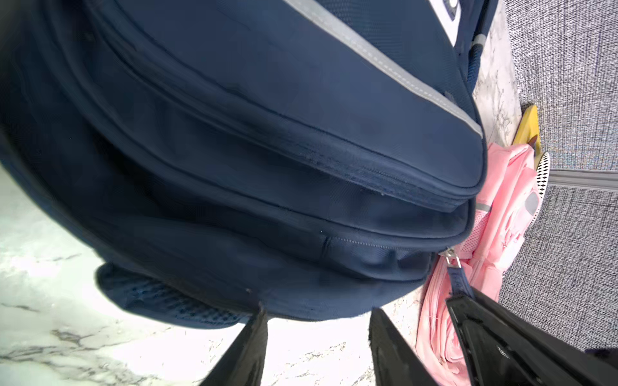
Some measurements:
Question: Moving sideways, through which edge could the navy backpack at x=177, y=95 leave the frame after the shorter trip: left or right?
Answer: left

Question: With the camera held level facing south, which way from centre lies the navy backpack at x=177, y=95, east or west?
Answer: east

